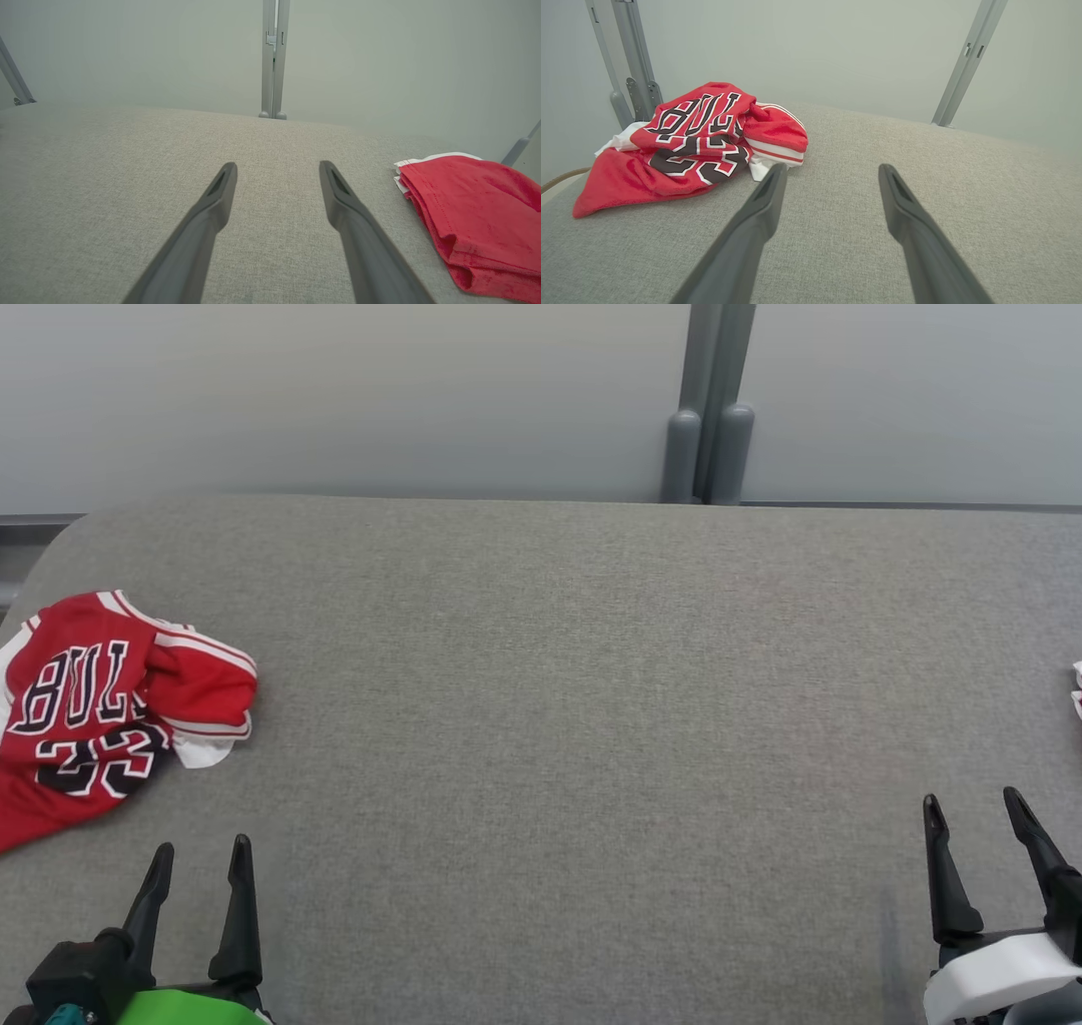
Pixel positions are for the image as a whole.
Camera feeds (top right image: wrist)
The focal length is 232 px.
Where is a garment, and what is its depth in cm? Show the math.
Location: (697, 142)
Edge pixels: (594, 164), (795, 117)
Apparent span = √((795 − 594)² + (164 − 117)²) = 206 px
Physical span ≈ 19.5 cm
Distance from the camera = focal length × physical span / apparent span = 232 × 19.5 / 206 = 22.0 cm
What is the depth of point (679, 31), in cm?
60.2
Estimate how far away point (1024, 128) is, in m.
0.731
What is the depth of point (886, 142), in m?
0.338
